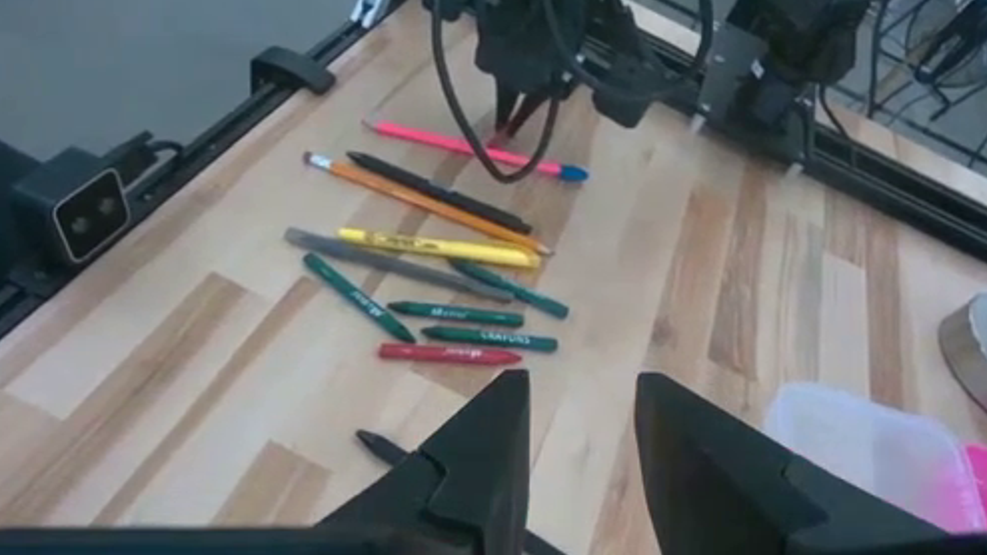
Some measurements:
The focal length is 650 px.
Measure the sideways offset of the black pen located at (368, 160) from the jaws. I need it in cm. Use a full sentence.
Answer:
The lateral move that lines the hand up with the black pen located at (368, 160) is 12.4 centimetres left.
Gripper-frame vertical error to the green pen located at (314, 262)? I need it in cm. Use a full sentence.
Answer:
For the arm to point straight at the green pen located at (314, 262), its up/down shift in gripper coordinates is 7.4 centimetres down.
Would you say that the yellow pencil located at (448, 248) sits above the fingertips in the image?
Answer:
Yes.
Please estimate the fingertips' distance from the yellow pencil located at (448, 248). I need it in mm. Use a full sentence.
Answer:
The yellow pencil located at (448, 248) sits 338 millimetres from the gripper's fingertips.
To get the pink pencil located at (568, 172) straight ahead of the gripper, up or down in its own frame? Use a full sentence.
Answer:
In the gripper frame, the vertical direction toward the pink pencil located at (568, 172) is down.
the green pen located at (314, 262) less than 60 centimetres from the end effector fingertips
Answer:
yes
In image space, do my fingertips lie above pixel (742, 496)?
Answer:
Yes.
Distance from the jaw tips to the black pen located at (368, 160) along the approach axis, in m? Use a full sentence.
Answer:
The forward offset of the black pen located at (368, 160) from the gripper's fingertips along the approach axis is 0.375 metres.
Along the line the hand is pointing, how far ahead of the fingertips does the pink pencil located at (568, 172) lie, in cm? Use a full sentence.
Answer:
The pink pencil located at (568, 172) lies ahead of the gripper tips, along the gripper axis, by 43.2 centimetres.
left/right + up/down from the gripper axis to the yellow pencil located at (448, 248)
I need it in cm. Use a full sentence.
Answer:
To center the yellow pencil located at (448, 248) on the tool axis, the gripper moves 6.2 centimetres left and 7.6 centimetres down.
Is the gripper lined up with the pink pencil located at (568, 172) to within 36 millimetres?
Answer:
no
